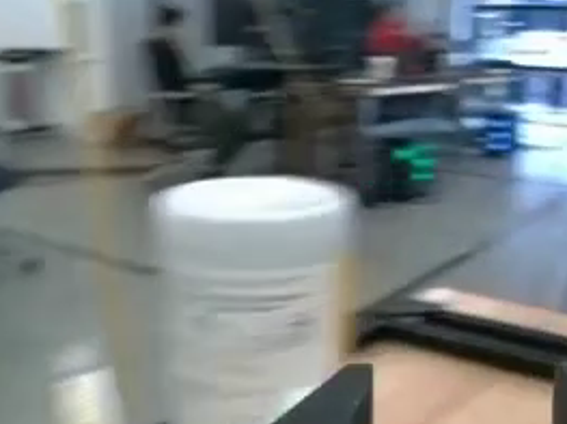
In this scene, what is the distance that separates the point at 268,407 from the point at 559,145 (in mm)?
5137

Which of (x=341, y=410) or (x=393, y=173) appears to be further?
(x=393, y=173)

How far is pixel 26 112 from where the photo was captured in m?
5.241

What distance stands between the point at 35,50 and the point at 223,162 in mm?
1479

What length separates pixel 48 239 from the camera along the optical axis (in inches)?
168.05

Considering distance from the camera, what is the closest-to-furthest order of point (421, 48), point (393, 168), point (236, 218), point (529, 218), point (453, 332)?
point (236, 218) < point (453, 332) < point (529, 218) < point (393, 168) < point (421, 48)

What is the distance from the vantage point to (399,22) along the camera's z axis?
526.7 centimetres

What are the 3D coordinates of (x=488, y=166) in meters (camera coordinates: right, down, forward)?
(1.612, -0.357, 5.348)

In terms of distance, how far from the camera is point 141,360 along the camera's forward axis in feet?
8.901

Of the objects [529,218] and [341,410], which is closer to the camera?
[341,410]

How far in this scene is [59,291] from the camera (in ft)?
11.396

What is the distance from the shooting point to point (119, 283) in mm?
3570

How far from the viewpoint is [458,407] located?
57.1 centimetres

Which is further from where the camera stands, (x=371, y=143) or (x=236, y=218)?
(x=371, y=143)

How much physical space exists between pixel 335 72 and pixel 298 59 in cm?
27.1

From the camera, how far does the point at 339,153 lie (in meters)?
4.872

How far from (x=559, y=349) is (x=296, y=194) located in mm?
393

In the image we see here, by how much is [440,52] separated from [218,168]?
1.918 m

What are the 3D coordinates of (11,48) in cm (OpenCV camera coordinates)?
(-179.9, -109.4, 516.1)

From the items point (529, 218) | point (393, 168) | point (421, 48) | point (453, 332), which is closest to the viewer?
point (453, 332)

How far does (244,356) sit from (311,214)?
82 millimetres

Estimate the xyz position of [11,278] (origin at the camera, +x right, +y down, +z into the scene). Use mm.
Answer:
(-1306, 338, 3651)

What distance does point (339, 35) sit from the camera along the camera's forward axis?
4959 mm
